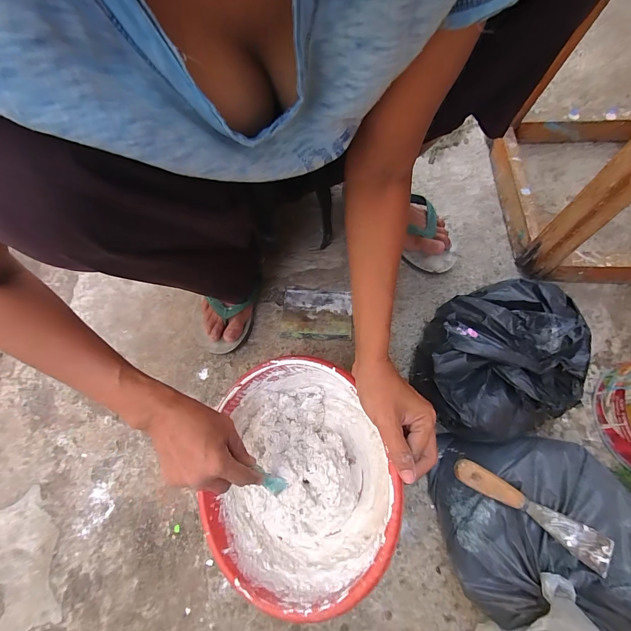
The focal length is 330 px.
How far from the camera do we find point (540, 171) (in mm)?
654

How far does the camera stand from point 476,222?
2.014ft

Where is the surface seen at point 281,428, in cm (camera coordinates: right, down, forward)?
(-4.6, 15.3, 44.3)

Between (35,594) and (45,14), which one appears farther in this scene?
(35,594)

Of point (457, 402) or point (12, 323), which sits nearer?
point (12, 323)

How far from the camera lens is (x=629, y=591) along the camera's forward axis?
343 millimetres

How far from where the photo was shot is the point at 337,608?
1.005ft

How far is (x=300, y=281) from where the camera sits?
22.78 inches

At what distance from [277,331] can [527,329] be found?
358mm

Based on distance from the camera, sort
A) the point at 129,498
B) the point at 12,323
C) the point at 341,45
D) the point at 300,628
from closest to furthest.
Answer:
the point at 341,45, the point at 12,323, the point at 300,628, the point at 129,498

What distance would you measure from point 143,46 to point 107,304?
1.730 ft

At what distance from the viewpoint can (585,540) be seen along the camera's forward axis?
0.359 metres

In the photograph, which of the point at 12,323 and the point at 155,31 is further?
the point at 12,323

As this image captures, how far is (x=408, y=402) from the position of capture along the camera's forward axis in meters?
0.323

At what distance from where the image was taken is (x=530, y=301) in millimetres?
436

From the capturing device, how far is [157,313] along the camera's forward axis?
57.9 centimetres

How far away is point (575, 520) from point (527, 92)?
464 mm

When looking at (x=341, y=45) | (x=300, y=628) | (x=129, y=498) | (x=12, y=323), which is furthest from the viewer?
(x=129, y=498)

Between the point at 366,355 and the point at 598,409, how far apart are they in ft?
1.291

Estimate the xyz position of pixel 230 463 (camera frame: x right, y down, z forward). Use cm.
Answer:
(-8.5, 14.9, 33.0)

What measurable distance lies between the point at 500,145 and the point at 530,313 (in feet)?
1.296

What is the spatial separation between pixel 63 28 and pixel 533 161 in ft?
2.539

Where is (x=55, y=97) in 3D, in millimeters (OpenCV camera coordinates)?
(-124, -104, 156)
